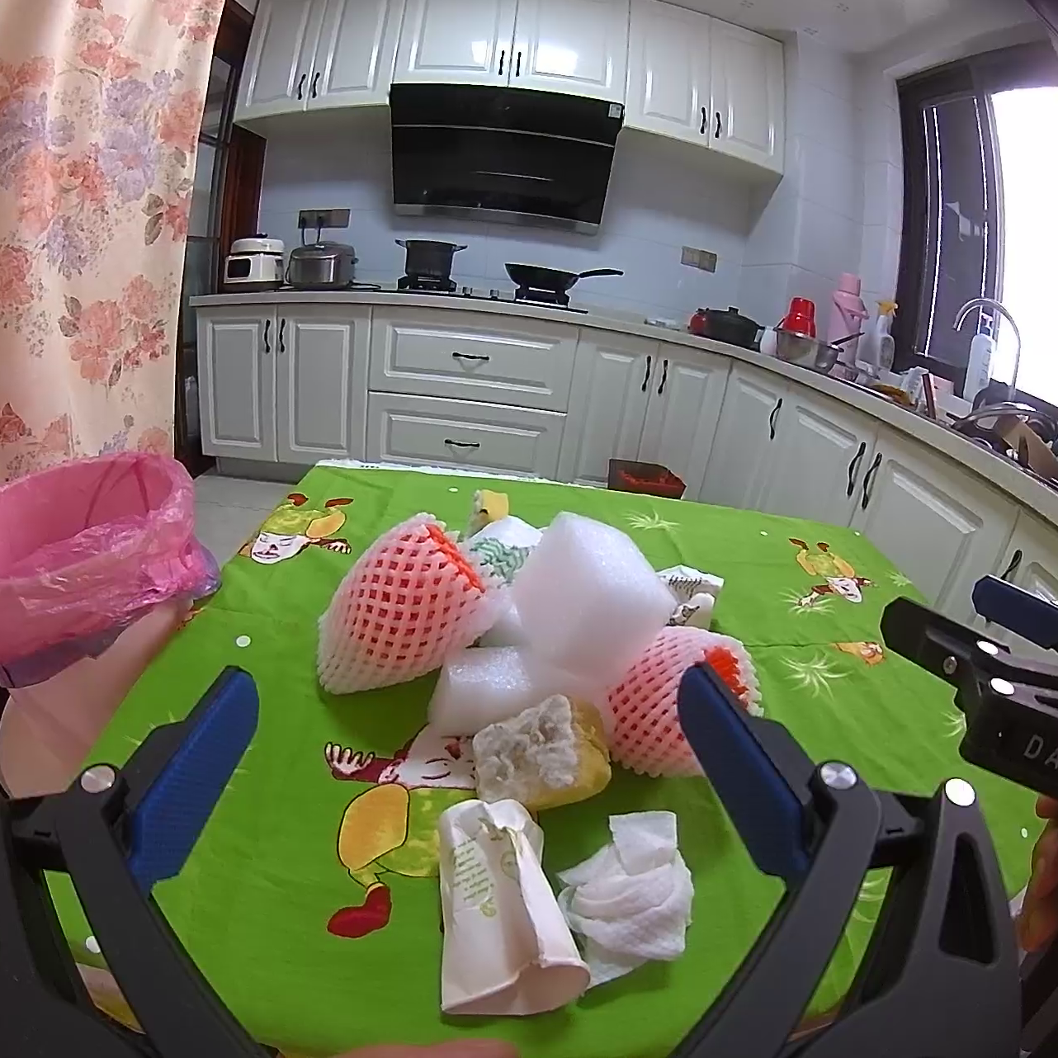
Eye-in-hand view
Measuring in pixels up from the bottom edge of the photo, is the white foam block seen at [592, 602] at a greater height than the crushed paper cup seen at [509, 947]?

yes

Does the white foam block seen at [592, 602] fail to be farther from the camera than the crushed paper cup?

no

